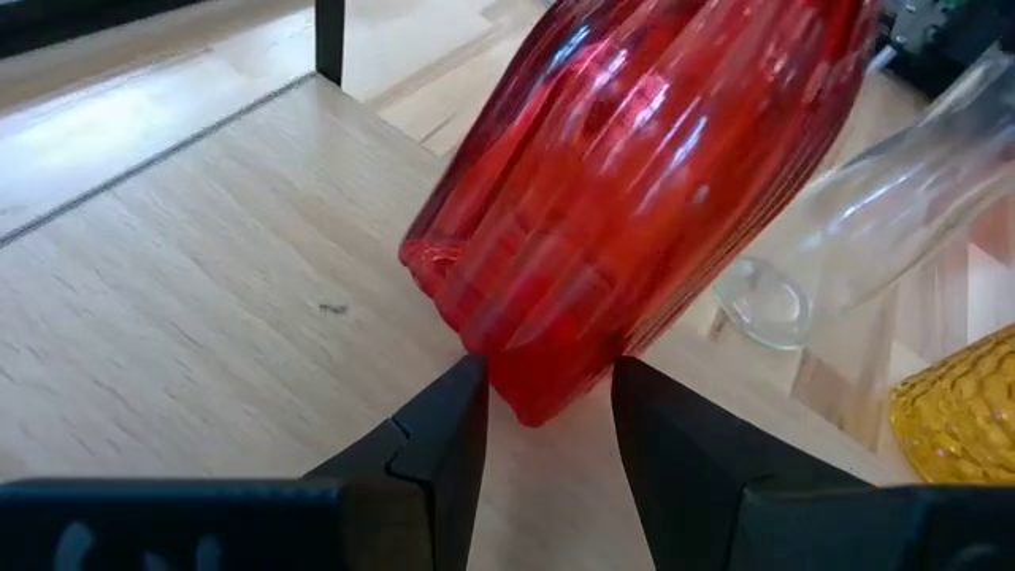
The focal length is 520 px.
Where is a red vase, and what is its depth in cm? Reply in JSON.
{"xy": [654, 132], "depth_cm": 7.9}
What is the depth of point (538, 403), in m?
0.105
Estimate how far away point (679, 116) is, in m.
0.077
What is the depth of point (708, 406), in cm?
8.0
